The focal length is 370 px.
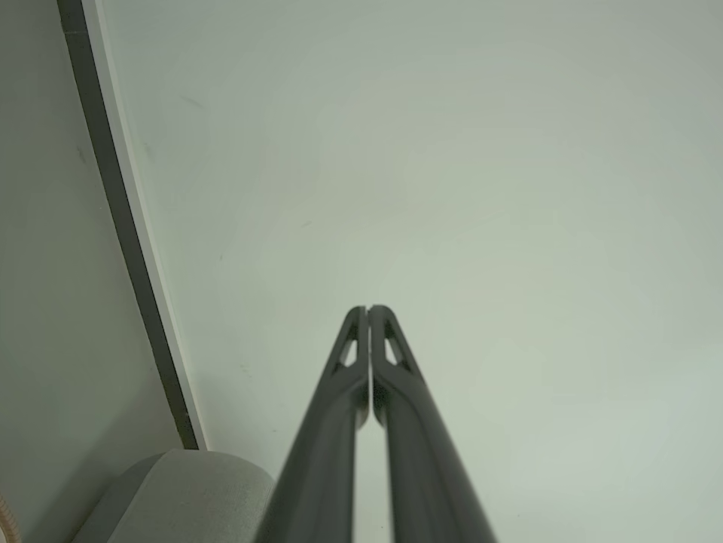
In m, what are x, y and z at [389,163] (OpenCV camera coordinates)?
(0.049, -0.185, 0.638)

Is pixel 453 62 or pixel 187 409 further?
pixel 187 409

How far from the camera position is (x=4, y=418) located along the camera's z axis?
1.546ft

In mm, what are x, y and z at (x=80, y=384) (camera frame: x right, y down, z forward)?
(-488, 195, 610)

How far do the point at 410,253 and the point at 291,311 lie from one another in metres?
0.271

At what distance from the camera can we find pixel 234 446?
925 mm

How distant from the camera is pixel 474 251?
2.281ft

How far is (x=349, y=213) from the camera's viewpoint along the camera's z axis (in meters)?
0.675

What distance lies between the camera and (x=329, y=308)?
756 millimetres

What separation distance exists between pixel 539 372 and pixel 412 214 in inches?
18.47

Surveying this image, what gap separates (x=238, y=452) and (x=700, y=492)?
1.298m

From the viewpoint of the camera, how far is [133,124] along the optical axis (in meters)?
0.622

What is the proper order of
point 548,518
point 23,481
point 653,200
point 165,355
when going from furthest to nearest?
point 548,518, point 165,355, point 653,200, point 23,481

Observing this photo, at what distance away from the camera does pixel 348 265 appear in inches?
28.23

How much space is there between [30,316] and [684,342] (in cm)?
121.4

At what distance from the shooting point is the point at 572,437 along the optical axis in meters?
0.880

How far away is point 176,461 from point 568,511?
1.060 metres

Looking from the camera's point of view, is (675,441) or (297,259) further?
(675,441)

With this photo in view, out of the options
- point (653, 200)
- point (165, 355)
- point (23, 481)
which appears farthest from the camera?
point (165, 355)

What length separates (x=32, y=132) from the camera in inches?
20.47

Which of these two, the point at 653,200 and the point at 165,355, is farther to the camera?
the point at 165,355

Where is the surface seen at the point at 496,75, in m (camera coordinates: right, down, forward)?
(0.212, -0.306, 0.579)

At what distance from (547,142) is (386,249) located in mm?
326
